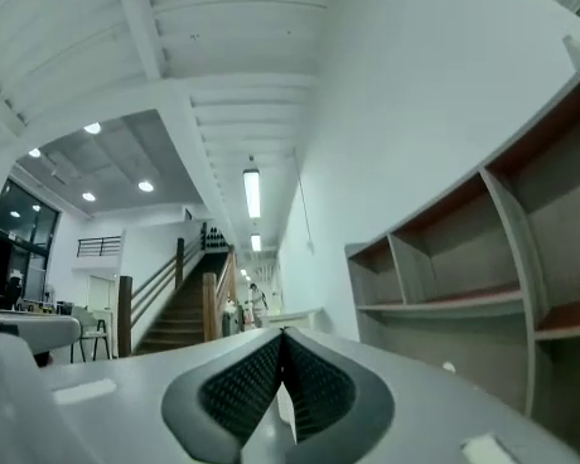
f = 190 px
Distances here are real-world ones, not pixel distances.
From pixel (319, 194) to pixel (233, 227) it is 3.07 m.
From pixel (296, 127) to pixel (182, 197) it is 6.05 m.
From pixel (155, 228) to pixel (319, 216) it is 3.52 m.
Relative to the camera, pixel (296, 127) sits at a depth of 2.00 m.
When pixel (182, 197) and pixel (233, 227) are compared by distance to the camera, the closer is pixel (233, 227).
The range from the camera to pixel (319, 194) is 1.54 m.
The estimated depth of pixel (241, 98) from the camera is 1.58 m.
